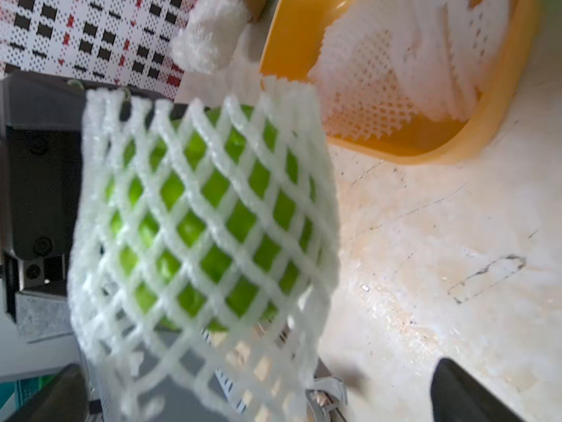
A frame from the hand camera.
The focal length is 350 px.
which way vertically in the image should the gripper go to back away from the yellow tray at (293,16), down or up?

down

Getting the custard apple at (207,216) to the yellow tray at (293,16) means moving it which way on screen, right or left?

right

Toward the yellow tray at (293,16), does the custard apple at (207,216) need to move up or down in the image?

up

